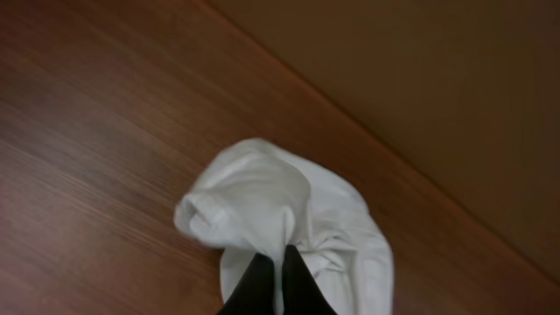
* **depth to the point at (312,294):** 6.3 cm
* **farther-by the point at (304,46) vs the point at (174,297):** 8.6 cm
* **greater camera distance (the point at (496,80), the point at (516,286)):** the point at (516,286)
